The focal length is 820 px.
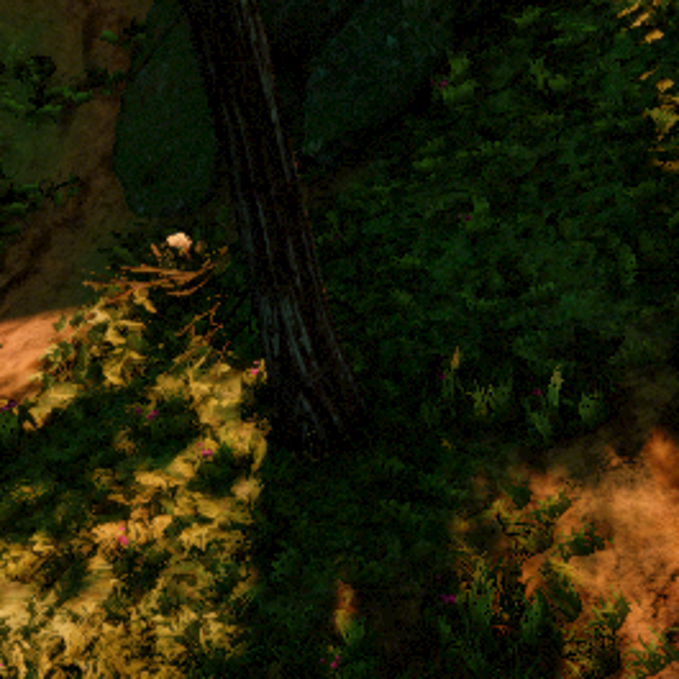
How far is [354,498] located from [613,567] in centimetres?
158

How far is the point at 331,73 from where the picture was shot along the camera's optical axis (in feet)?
26.6

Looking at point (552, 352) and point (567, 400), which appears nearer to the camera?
point (567, 400)

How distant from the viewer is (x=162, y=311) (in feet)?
25.1

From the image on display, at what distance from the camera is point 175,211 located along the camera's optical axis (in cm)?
864

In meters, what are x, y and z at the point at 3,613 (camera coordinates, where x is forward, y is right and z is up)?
(4.91, -1.98, -1.57)

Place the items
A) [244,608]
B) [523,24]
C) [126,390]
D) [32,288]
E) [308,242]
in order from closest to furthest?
[244,608] → [308,242] → [126,390] → [523,24] → [32,288]

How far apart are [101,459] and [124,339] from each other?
66.2 inches

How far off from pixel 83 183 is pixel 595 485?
6.73 metres

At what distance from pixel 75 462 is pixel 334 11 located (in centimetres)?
499

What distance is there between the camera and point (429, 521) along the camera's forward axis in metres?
5.00

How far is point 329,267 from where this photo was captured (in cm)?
742

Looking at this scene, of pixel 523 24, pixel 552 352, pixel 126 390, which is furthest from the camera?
pixel 523 24

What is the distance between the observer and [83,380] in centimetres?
701

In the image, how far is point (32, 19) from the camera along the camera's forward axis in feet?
32.0

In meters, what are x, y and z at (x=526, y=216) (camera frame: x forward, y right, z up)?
(6.74, 1.51, 1.04)

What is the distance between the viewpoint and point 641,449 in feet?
16.7

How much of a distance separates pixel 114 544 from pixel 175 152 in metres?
4.84

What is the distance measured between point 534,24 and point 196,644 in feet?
20.7

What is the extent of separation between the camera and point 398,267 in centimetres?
699

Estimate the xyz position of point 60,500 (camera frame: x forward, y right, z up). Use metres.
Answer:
(5.75, -1.96, -1.09)

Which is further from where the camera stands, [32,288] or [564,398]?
[32,288]

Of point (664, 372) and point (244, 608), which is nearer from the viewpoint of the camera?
point (244, 608)
